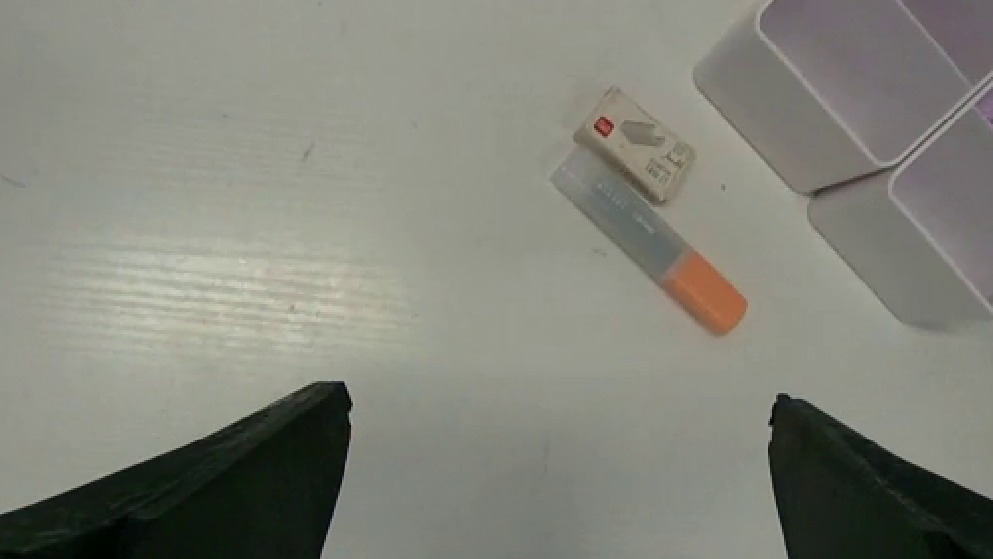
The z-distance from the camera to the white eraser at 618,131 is 37.4 cm.
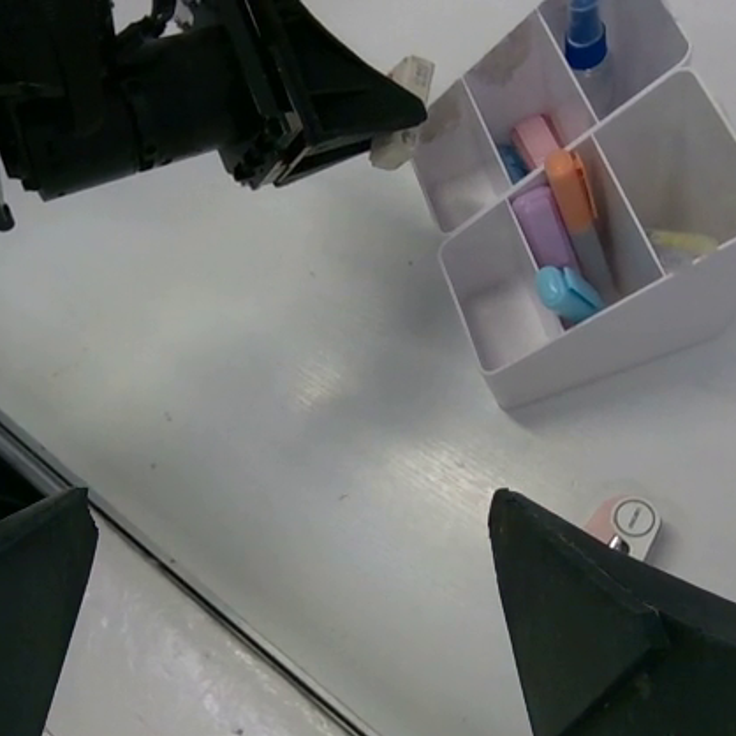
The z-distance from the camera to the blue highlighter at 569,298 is 34.5 cm.
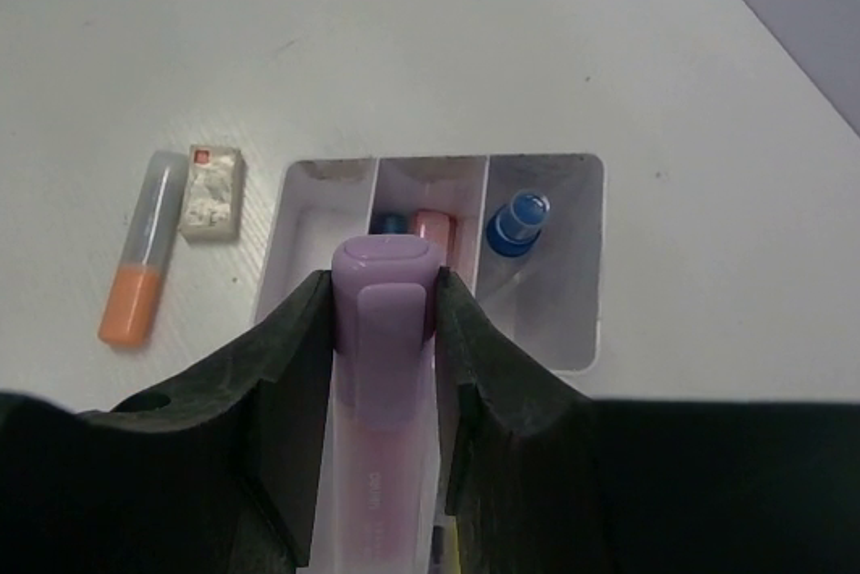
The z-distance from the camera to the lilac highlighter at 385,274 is 13.6 cm.
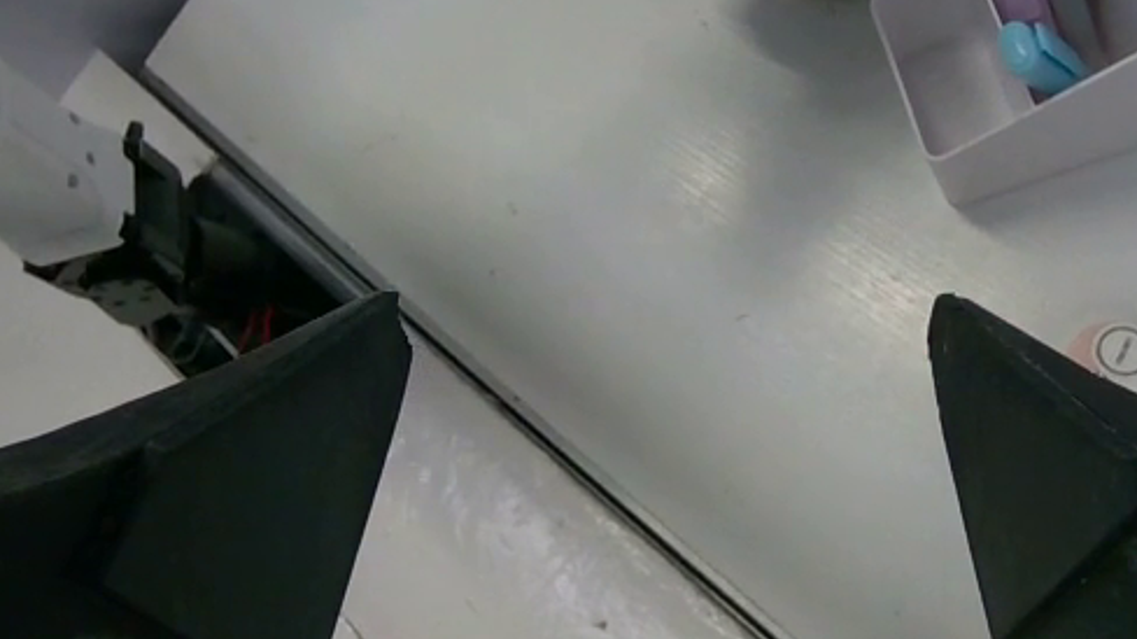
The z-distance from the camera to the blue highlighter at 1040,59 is 34.8 cm.
